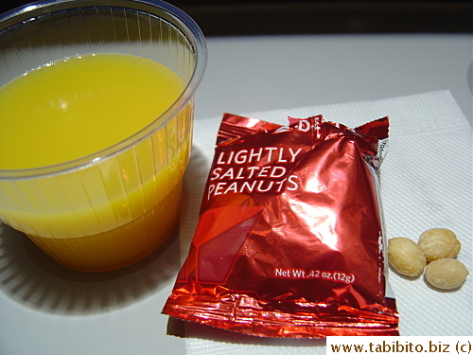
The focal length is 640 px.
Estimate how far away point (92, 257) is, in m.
0.204
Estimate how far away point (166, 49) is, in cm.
22.3
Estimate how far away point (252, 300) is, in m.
0.196
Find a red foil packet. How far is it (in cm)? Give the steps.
Position in the image: (289, 233)
Edges: (257, 335), (325, 123)
Size in pixels = √((325 - 257)² + (335 - 123)²) = 223 px
Real size ≈ 6.9 cm
Distance from the camera = focal length · real size / size in pixels = 640 · 6.9 / 223 = 19.8 cm
